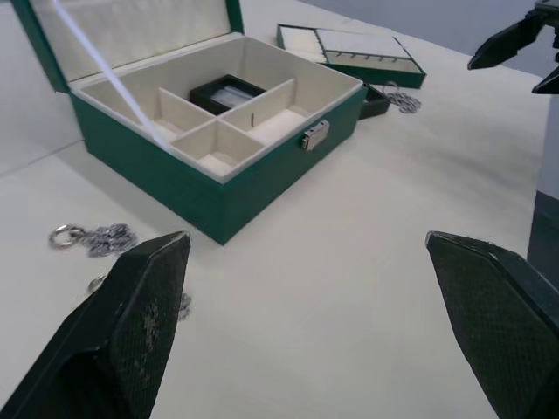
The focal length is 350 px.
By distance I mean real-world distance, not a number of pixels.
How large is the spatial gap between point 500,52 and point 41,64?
0.41m

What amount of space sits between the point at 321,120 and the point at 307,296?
154 mm

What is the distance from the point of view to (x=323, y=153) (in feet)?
1.13

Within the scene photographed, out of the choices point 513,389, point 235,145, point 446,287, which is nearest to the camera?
point 513,389

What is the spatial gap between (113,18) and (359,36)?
41.7 cm

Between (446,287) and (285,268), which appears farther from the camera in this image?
(285,268)

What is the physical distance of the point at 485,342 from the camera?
7.3 cm

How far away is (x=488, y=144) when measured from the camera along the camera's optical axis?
423 millimetres

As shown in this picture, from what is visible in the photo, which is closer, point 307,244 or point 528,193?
point 307,244

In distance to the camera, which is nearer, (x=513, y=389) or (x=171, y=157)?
(x=513, y=389)

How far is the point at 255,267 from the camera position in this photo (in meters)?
0.24

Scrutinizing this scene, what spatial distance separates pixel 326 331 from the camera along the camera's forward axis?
0.721ft

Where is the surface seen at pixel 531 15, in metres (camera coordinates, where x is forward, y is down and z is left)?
(0.328, -0.187, -0.245)

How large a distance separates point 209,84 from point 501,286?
374 mm

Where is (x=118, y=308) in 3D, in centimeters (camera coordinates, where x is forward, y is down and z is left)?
(6.0, 1.8, 2.8)

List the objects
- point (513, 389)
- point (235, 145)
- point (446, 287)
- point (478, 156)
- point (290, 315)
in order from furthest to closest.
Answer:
point (478, 156) → point (235, 145) → point (290, 315) → point (446, 287) → point (513, 389)

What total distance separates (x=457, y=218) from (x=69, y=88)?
350 mm

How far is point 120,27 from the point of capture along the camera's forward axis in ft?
1.01

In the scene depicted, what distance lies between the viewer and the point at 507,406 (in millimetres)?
67

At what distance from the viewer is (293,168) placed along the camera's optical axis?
29.9 centimetres

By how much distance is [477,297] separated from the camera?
76 mm

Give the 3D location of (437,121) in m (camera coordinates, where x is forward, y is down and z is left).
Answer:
(0.447, -0.114, -0.208)

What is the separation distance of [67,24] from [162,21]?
0.09 m
